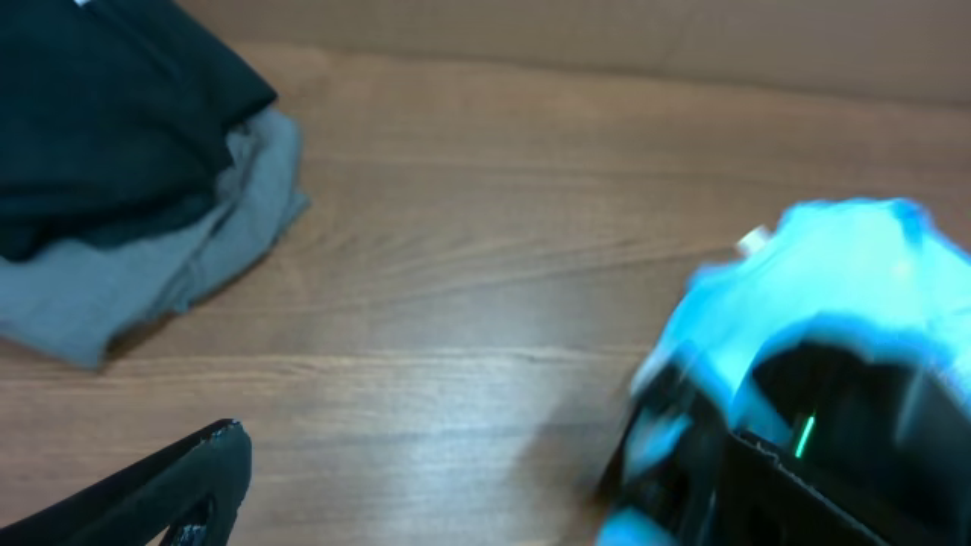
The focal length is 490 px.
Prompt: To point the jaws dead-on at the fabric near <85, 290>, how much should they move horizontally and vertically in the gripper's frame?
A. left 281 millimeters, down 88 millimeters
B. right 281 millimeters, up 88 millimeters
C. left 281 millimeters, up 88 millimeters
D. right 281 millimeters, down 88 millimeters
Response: A

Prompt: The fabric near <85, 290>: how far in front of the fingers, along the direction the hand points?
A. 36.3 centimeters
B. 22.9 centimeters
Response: B

